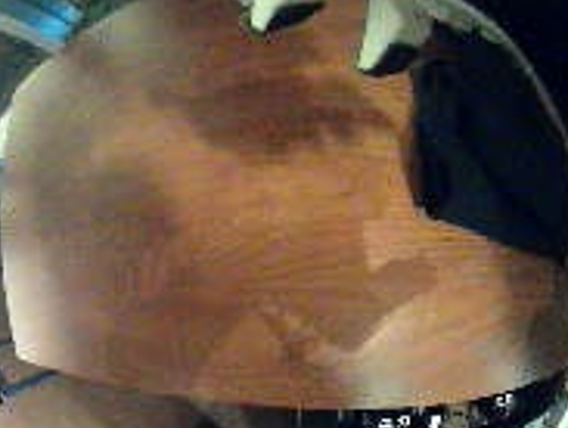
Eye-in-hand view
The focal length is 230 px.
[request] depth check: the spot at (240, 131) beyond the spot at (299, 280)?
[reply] yes
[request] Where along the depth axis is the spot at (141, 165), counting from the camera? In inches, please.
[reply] 8.7
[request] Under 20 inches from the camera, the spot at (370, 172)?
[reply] yes
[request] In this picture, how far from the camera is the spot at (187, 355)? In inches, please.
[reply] 7.0
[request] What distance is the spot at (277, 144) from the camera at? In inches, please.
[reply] 8.6
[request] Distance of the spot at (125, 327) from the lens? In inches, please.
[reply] 7.3
